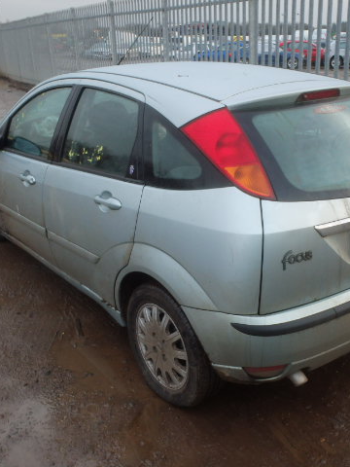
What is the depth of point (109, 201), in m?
2.307
